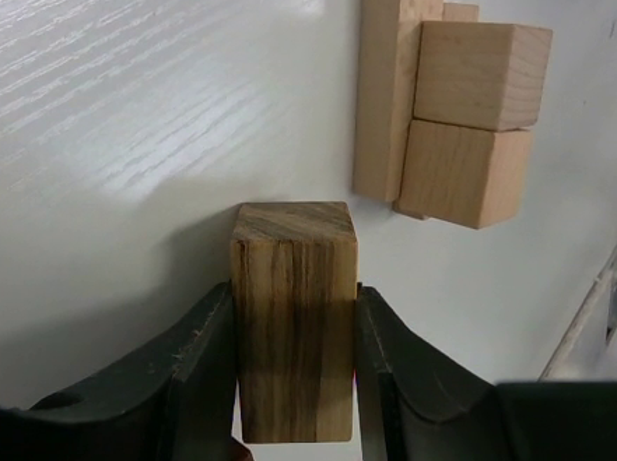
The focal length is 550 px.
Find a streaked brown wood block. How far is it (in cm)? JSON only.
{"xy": [294, 250], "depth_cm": 12.5}
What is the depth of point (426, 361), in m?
0.091
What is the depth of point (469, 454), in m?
0.047
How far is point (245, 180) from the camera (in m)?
0.148
